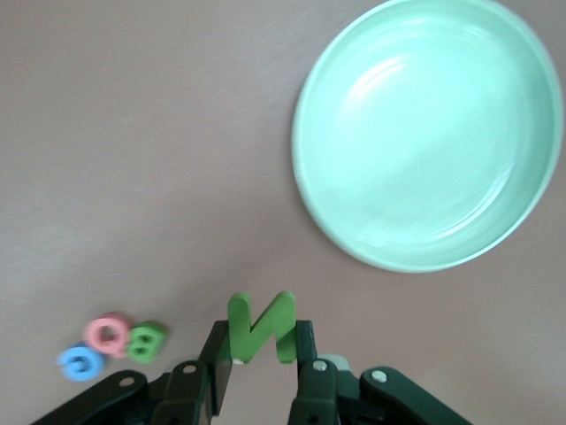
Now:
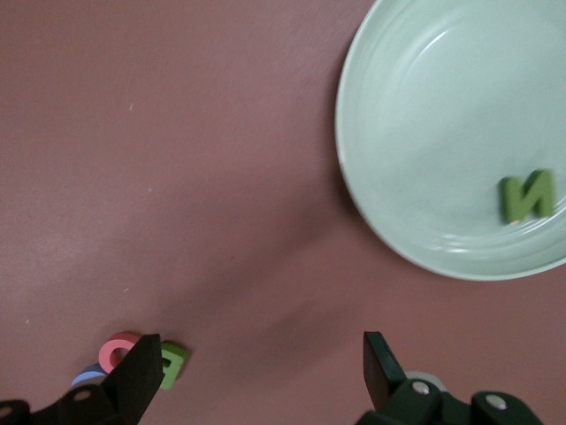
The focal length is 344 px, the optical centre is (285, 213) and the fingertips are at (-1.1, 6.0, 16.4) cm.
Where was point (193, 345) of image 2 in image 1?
[173, 324]
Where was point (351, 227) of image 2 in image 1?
[311, 231]
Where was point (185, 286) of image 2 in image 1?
[168, 273]
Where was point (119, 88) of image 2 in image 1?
[118, 100]
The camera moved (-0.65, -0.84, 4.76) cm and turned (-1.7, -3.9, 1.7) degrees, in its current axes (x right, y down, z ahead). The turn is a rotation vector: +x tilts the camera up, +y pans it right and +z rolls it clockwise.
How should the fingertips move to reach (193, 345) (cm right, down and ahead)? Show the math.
Match in image 1: (173, 324)
Lens distortion: small
With the camera's turn undone = (173, 324) rotated by (1.7, 3.9, -1.7) degrees = (202, 314)
Shift in y = 314 - 345 = -31 px
Pixels from centre = 314 - 213 = 101 px
Depth = (focal length × move down - pixels from centre × move ahead) / shift = (344 × (-0.84) - 101 × 4.76) / (-31) = (-288.96 - 480.76) / (-31) = -769.72 / (-31) = 24.8 cm
Right of the camera = (x - centre x) × depth / focal length = (193 - 285) × 24.8 / 344 = -6.6 cm
Down from the camera = (y - centre y) × depth / focal length = (345 - 213) × 24.8 / 344 = 9.5 cm
From the fingertips = (right, down, depth) - fingertips = (-6.6, 9.5, 24.8) - (-1.1, 6.0, 16.4) = (-5.5, 3.5, 8.4) cm
Is that point where the fingertips would close? no
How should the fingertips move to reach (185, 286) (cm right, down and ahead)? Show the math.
Match in image 1: (168, 273)
Lens distortion: small
With the camera's turn undone = (168, 273) rotated by (1.7, 3.9, -1.7) degrees = (196, 264)
Shift in y = 264 - 286 = -22 px
Pixels from centre = 264 - 213 = 51 px
Depth = (focal length × move down - pixels from centre × move ahead) / shift = (344 × (-0.84) - 51 × 4.76) / (-22) = (-288.96 - 242.76) / (-22) = -531.72 / (-22) = 24.2 cm
Right of the camera = (x - centre x) × depth / focal length = (185 - 285) × 24.2 / 344 = -7.0 cm
Down from the camera = (y - centre y) × depth / focal length = (286 - 213) × 24.2 / 344 = 5.1 cm
From the fingertips = (right, down, depth) - fingertips = (-7.0, 5.1, 24.2) - (-1.1, 6.0, 16.4) = (-5.9, -0.9, 7.8) cm
Is that point where the fingertips would close? no
